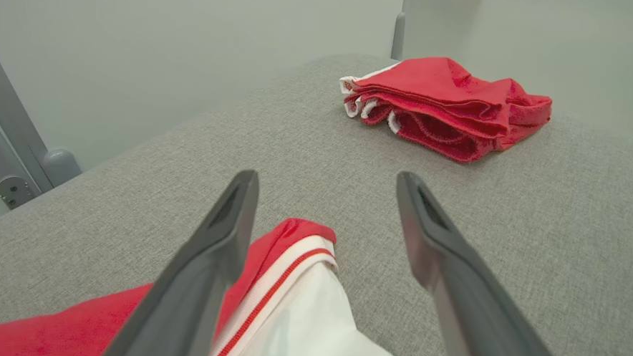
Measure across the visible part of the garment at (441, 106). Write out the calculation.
Physical span ≈ 17.4 cm
Opposite edges: (350, 76), (529, 135)
Span in pixels = √((529 - 350)² + (135 - 76)²) = 188 px
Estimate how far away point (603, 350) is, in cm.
17.5
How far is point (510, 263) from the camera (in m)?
0.214
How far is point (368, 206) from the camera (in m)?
0.248
